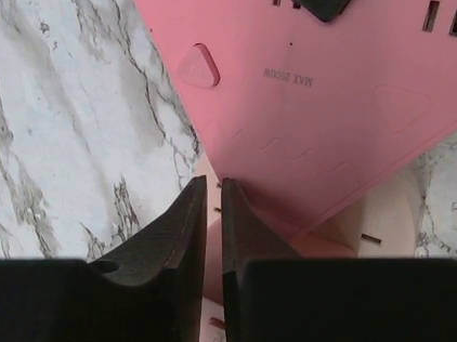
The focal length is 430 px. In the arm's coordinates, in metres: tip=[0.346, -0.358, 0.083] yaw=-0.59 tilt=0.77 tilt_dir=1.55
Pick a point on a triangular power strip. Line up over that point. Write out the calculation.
Triangular power strip: pixel (308, 109)
Spot straight below the gripper: (284, 142)
Error right in the picture: about 0.032 m
Error up in the picture: about 0.030 m
Picture right, in the arm's axes = (cos(yaw), sin(yaw)) = (cos(-0.59), sin(-0.59)) = (0.831, -0.556)
Picture up, in the arm's axes = (-sin(yaw), cos(yaw)) = (0.556, 0.831)
Move = error right * picture right + error up * picture up = 0.032 * (0.831, -0.556) + 0.030 * (0.556, 0.831) = (0.043, 0.007) m
Goal = tip + move = (0.346, -0.358) + (0.043, 0.007) = (0.389, -0.351) m
Distance to move = sqrt(0.043^2 + 0.007^2) = 0.044 m
Lined up before moving (within 0.02 m)? 0.044 >= 0.02, so no
